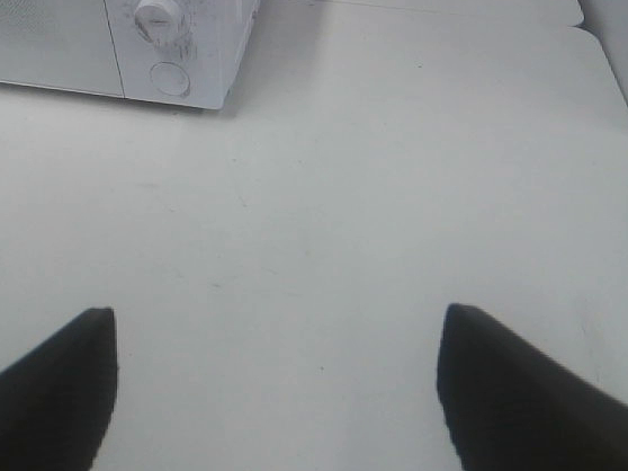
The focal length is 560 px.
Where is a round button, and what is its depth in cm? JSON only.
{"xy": [168, 76], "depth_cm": 50.0}
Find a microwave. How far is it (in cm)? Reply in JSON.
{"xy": [137, 25], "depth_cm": 44.6}
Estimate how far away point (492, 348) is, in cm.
9.7
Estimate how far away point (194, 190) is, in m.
0.475
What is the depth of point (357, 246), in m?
0.443
